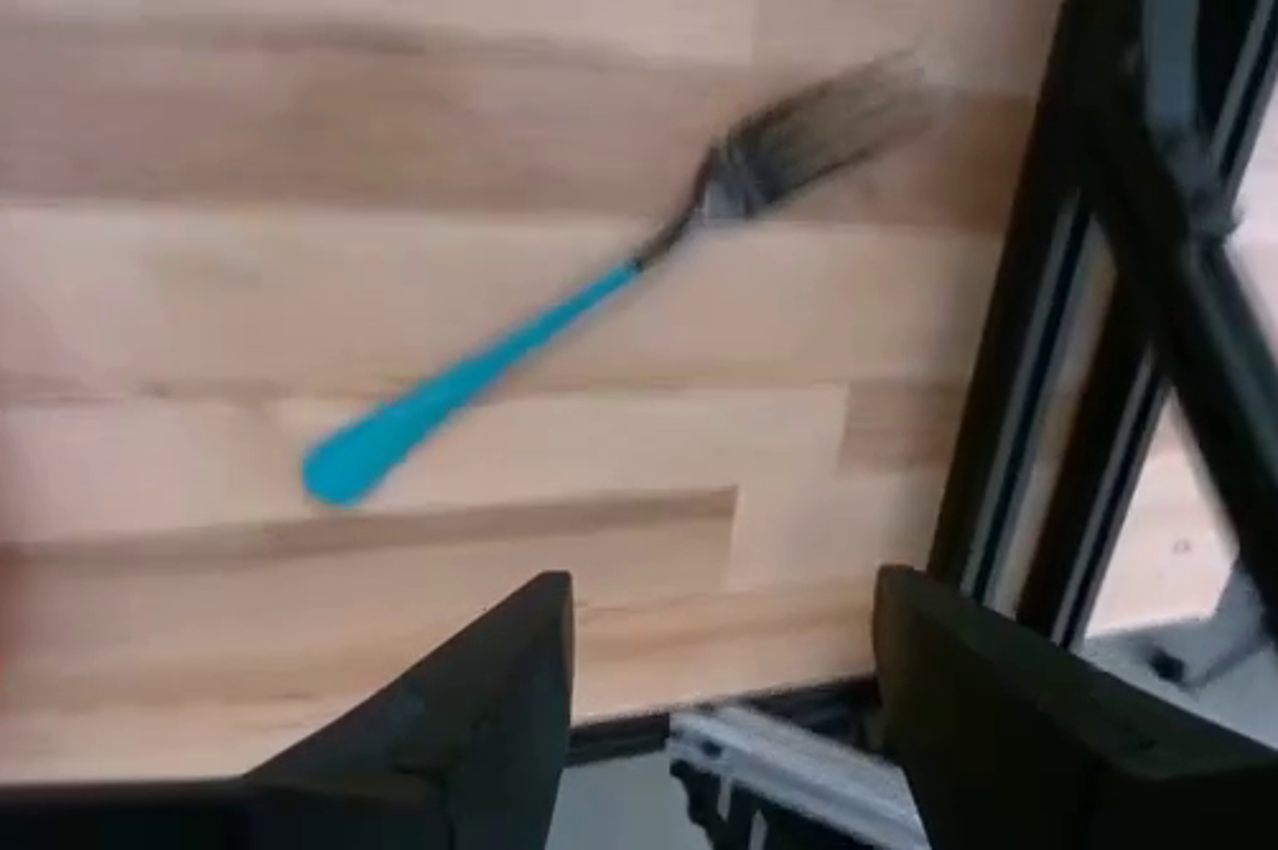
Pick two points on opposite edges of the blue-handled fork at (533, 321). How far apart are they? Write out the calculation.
True size ≈ 21.7 cm
Edges: (304, 474), (908, 73)
Size in pixels = sqrt((908 - 304)^2 + (474 - 73)^2) = 725 px
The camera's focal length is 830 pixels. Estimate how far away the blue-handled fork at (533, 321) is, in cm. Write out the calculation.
Distance from the camera = focal length * true size / size in pixels = 830 * 21.7 / 725 = 24.8 cm
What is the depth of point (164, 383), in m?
0.22
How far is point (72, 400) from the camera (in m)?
0.21
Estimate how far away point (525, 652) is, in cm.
7.9
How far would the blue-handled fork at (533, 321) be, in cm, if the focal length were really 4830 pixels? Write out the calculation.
Distance from the camera = focal length * true size / size in pixels = 4830 * 21.7 / 725 = 144.6 cm
